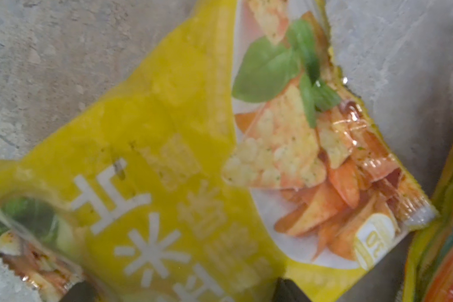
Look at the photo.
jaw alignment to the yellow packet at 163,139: left 0.5 cm; up 5.3 cm
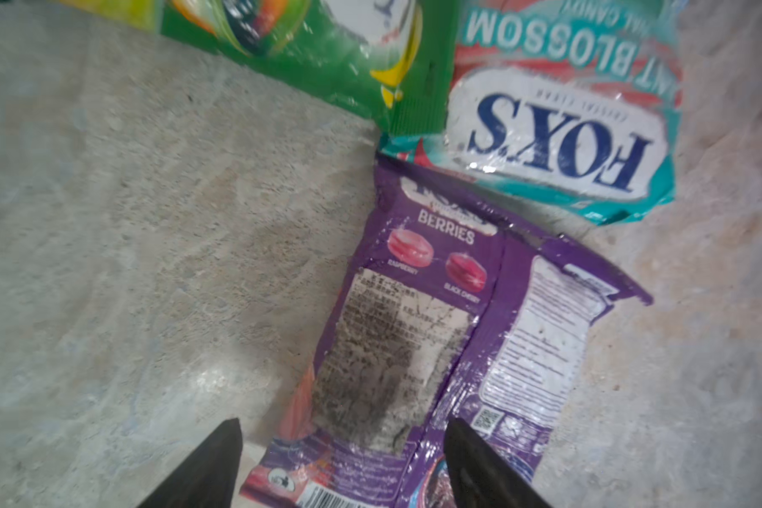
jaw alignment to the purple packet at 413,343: right 2.5 cm; up 1.7 cm
